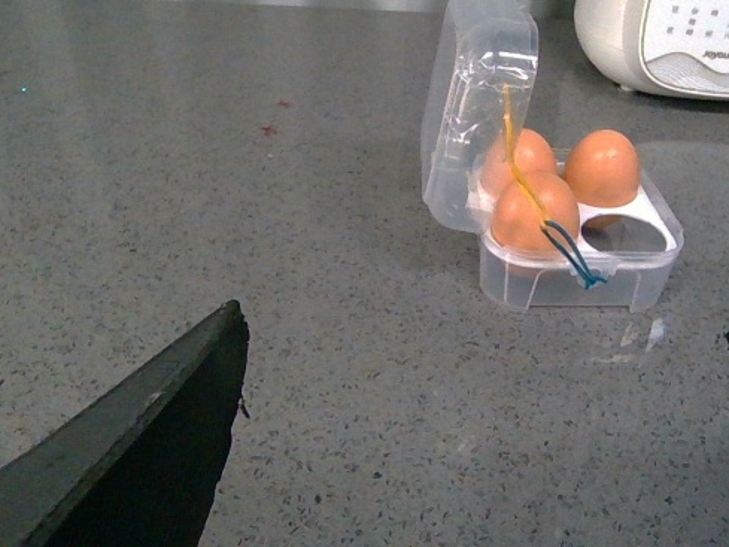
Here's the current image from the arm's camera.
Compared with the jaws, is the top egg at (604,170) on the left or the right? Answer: right
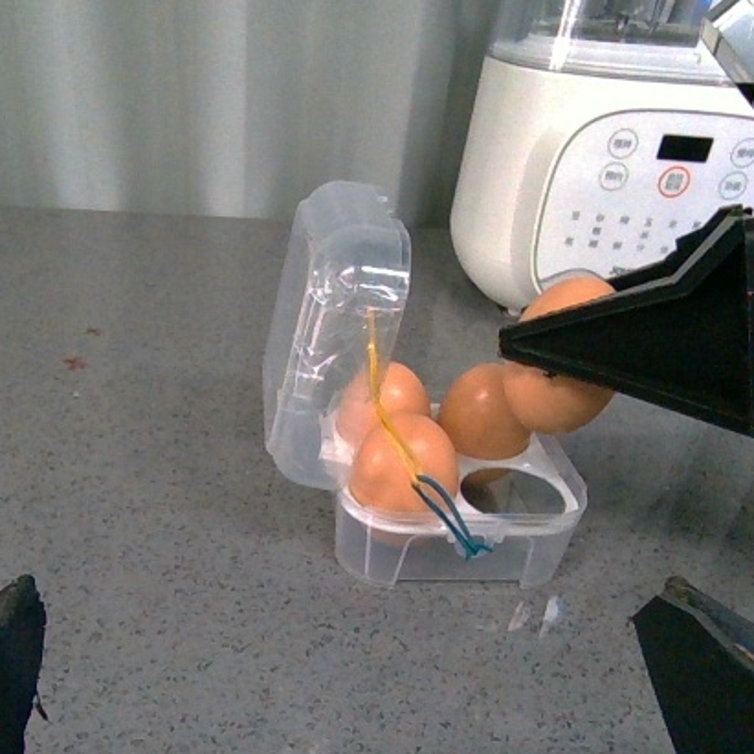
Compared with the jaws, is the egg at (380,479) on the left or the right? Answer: right
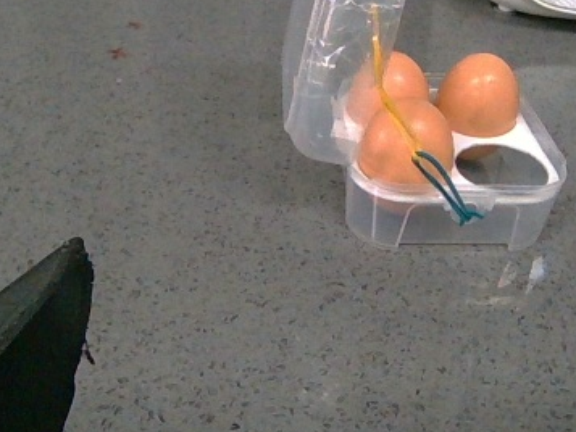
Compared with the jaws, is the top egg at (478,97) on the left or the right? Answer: right
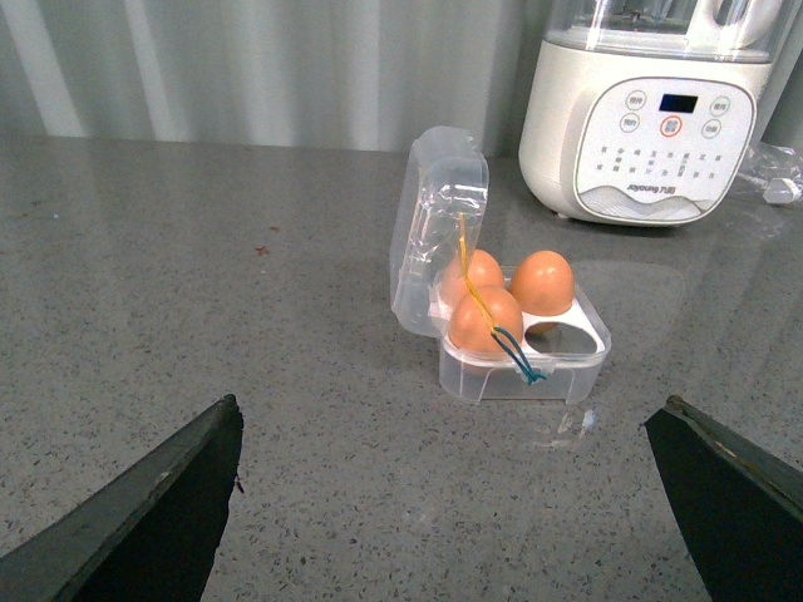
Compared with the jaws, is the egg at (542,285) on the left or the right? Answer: right
